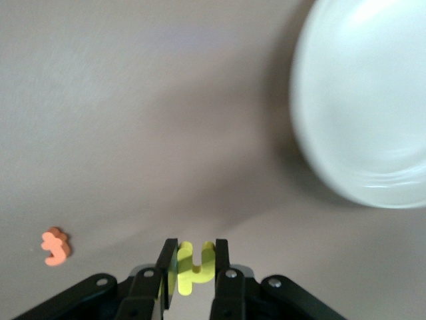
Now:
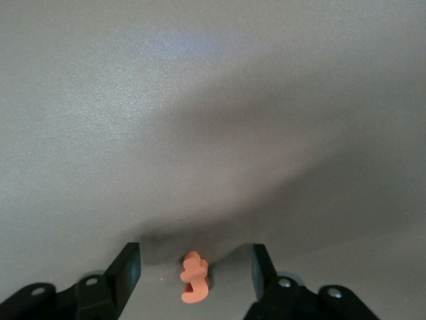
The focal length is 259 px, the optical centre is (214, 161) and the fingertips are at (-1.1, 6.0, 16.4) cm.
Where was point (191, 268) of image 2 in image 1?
[49, 239]
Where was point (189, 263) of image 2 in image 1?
[46, 235]
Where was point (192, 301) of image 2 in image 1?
[54, 265]
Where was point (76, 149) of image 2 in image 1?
out of view
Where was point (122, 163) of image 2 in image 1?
out of view
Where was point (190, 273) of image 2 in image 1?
[49, 243]
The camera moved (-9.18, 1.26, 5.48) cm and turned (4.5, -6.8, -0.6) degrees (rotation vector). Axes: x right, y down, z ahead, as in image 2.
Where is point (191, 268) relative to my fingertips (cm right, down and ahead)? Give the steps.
Same point in image 1: (49, 239)
Lens distortion: small
Without the rotation = (49, 239) rotated by (-4.5, 6.8, 0.6) degrees = (85, 254)
Shift in x = 85 - 191 = -106 px
Pixels from centre = 85 - 214 = -129 px
Depth = (focal length × move right - pixels from centre × move ahead) / shift = (259 × (-9.18) - (-129) × 5.48) / (-106) = (-2377.62 - (-706.92)) / (-106) = -1670.7 / (-106) = 15.8 cm
Right of the camera = (x - centre x) × depth / focal length = (191 - 214) × 15.8 / 259 = -1.4 cm
Down from the camera = (y - centre y) × depth / focal length = (268 - 161) × 15.8 / 259 = 6.5 cm
Offset = (right, down, depth) - fingertips = (-1.4, 6.5, 15.8) - (-1.1, 6.0, 16.4) = (-0.3, 0.5, -0.6) cm
Would the fingertips close on that exact spot? yes
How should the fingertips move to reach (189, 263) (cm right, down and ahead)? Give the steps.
Same point in image 1: (46, 235)
Lens distortion: small
Without the rotation = (46, 235) rotated by (-4.5, 6.8, 0.6) degrees = (82, 250)
Shift in x = 82 - 189 = -107 px
Pixels from centre = 82 - 214 = -132 px
Depth = (focal length × move right - pixels from centre × move ahead) / shift = (259 × (-9.18) - (-132) × 5.48) / (-107) = (-2377.62 - (-723.36)) / (-107) = -1654.26 / (-107) = 15.5 cm
Right of the camera = (x - centre x) × depth / focal length = (189 - 214) × 15.5 / 259 = -1.5 cm
Down from the camera = (y - centre y) × depth / focal length = (263 - 161) × 15.5 / 259 = 6.1 cm
Offset = (right, down, depth) - fingertips = (-1.5, 6.1, 15.5) - (-1.1, 6.0, 16.4) = (-0.4, 0.1, -0.9) cm
Would the fingertips close on that exact spot? yes
